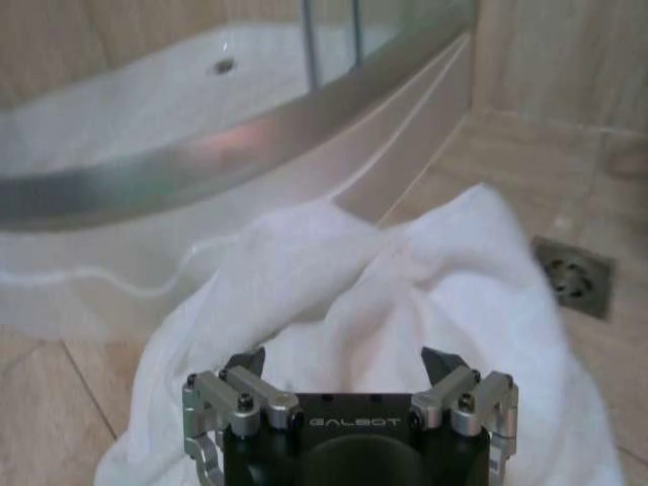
Input: The spot at pixel (157,341) is how far from the camera in cm? Return JSON.
Output: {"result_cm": 36.3}
Input: Locate a crumpled white towel and estimate the distance from the camera (cm). Return JSON.
Output: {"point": [405, 305], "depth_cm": 32.4}
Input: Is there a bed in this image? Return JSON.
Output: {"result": false}
